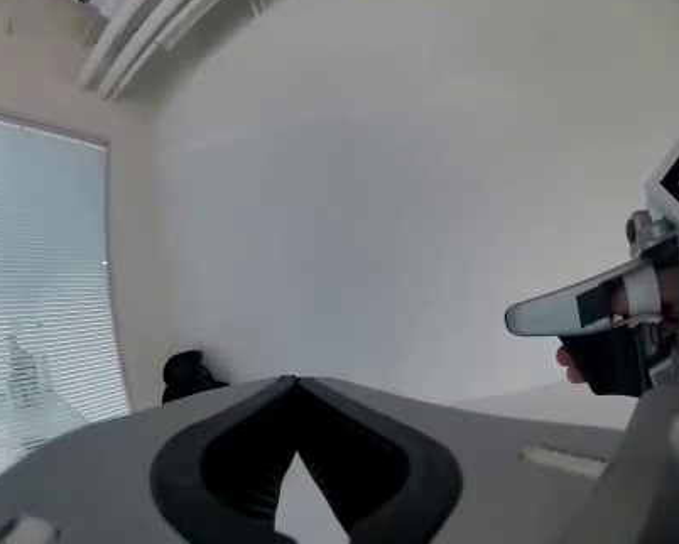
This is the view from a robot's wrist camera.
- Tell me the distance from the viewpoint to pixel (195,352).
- About 934 millimeters
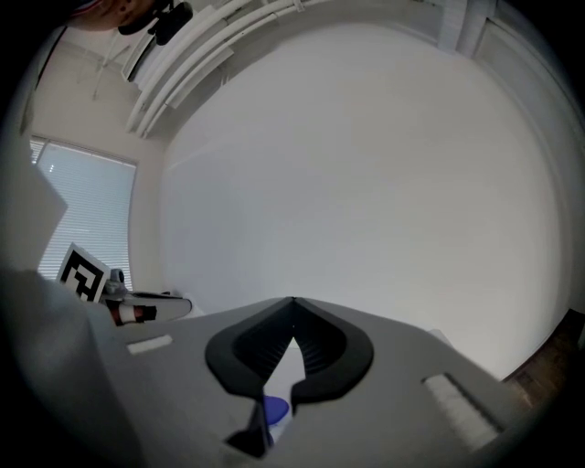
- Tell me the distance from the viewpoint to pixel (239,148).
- About 588 millimeters
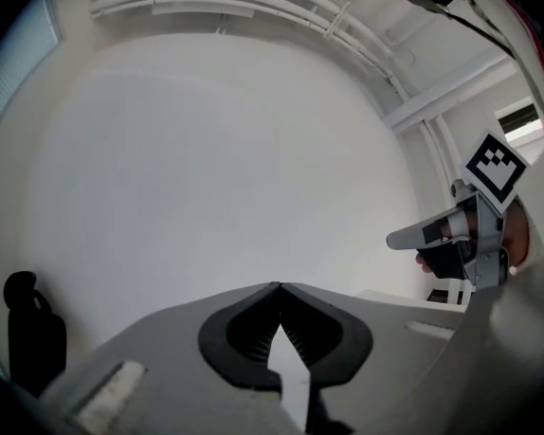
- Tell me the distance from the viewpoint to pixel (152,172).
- About 364 millimeters
